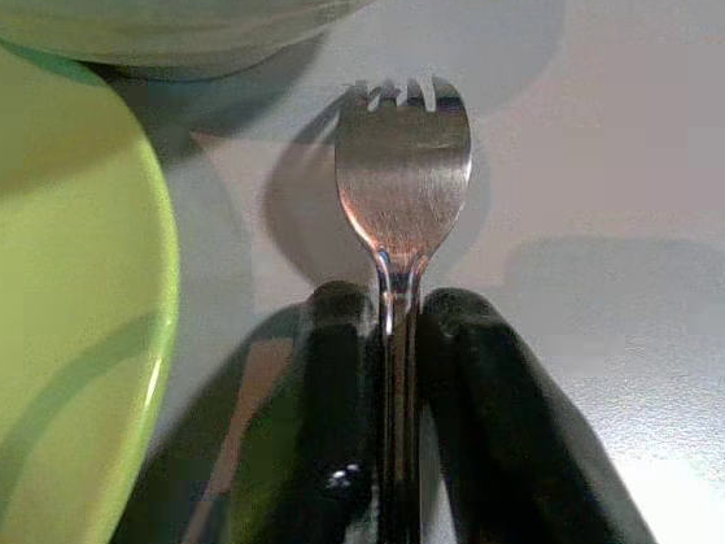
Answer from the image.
From where this photo was taken, how far away is the silver fork at (402, 181)? In inches, please. Reply in plain English.

The silver fork at (402, 181) appears at a camera distance of 4.2 in.

From where this photo was taken, how far away is the spot at pixel (308, 253)? In inches, please. Reply in plain English.

The spot at pixel (308, 253) appears at a camera distance of 4.6 in.

From where this photo was taken, how far away is the spot at pixel (44, 362)? In inches, please. Reply in plain English.

The spot at pixel (44, 362) appears at a camera distance of 3.6 in.

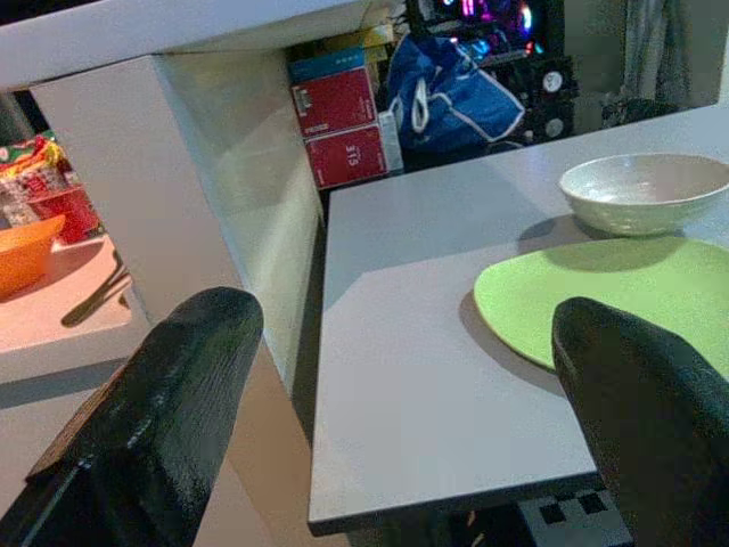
From where this photo was taken, how far away is the spot at pixel (49, 353)? In inches, please. Reply in plain English.

The spot at pixel (49, 353) appears at a camera distance of 17.4 in.

From where this photo was taken, how far away is the spot at pixel (122, 172)? In inches, please. Reply in plain English.

The spot at pixel (122, 172) appears at a camera distance of 13.6 in.

From where this photo was taken, how far away is the spot at pixel (219, 45)? In inches, please. Reply in plain English.

The spot at pixel (219, 45) appears at a camera distance of 15.2 in.

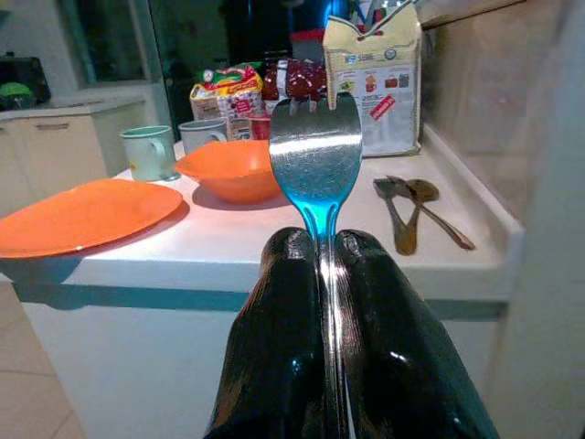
From where this photo was taken, how far away is the spot at pixel (399, 121)? In inches, please. Reply in plain English.

The spot at pixel (399, 121) appears at a camera distance of 23.9 in.

From where this photo was taken, how far away is the shiny blue-necked metal fork at (315, 145)? In inches, please. Reply in plain English.

The shiny blue-necked metal fork at (315, 145) appears at a camera distance of 4.5 in.

From where this photo was taken, how far away is the spot at pixel (109, 225)? In inches, please. Reply in plain English.

The spot at pixel (109, 225) appears at a camera distance of 17.7 in.

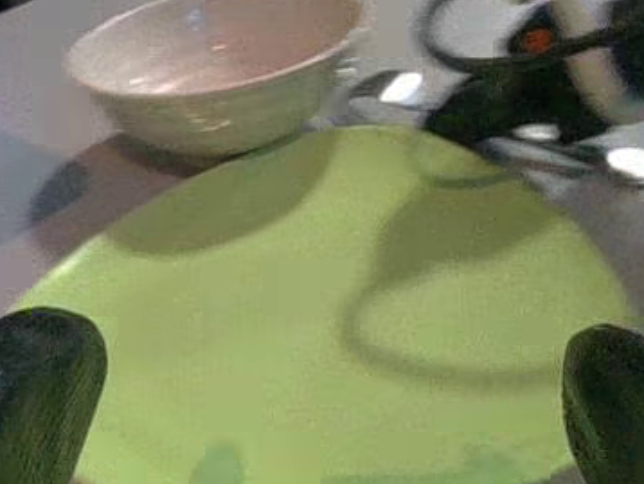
From where this photo was taken, how far away is the fork at (553, 153)? In inches, please. Reply in plain English.

The fork at (553, 153) appears at a camera distance of 14.2 in.

From where this photo was taken, how far away is the spot at pixel (326, 188)? In inches, please. Reply in plain English.

The spot at pixel (326, 188) appears at a camera distance of 13.7 in.

From where this photo was taken, how far away is the spot at pixel (290, 110)? In inches, please. Reply in plain English.

The spot at pixel (290, 110) appears at a camera distance of 13.9 in.

